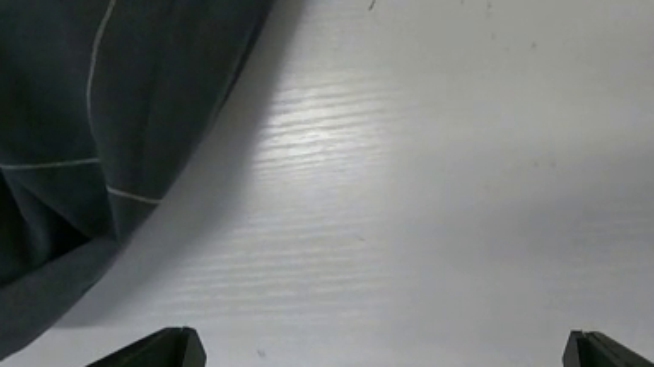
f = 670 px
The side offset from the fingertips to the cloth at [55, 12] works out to 11.7 cm to the left.
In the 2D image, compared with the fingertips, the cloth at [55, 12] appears higher.
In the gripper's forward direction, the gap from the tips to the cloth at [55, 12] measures 13.2 cm.
